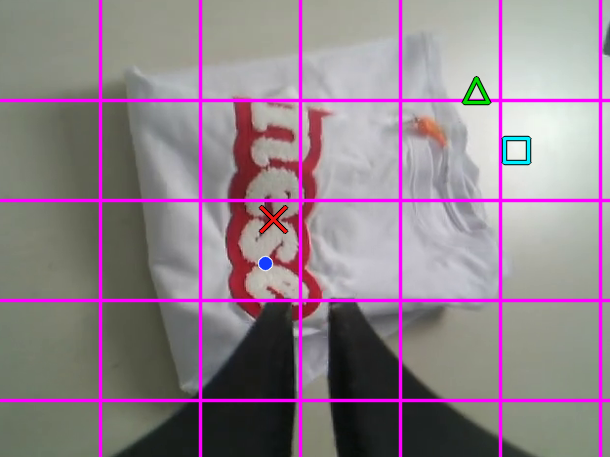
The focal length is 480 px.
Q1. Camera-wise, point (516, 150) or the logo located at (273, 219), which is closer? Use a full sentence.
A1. Of point (516, 150) and the logo located at (273, 219), the camera is closer to the logo located at (273, 219).

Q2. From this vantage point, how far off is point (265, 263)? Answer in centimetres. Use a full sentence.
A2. The estimated depth of point (265, 263) from the camera is 35.4 centimetres.

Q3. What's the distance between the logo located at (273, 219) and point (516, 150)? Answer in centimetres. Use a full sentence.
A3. The real-world distance between the logo located at (273, 219) and point (516, 150) is approximately 31.7 centimetres.

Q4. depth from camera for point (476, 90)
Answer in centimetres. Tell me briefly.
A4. In camera coordinates, point (476, 90) has a depth of 50.8 centimetres.

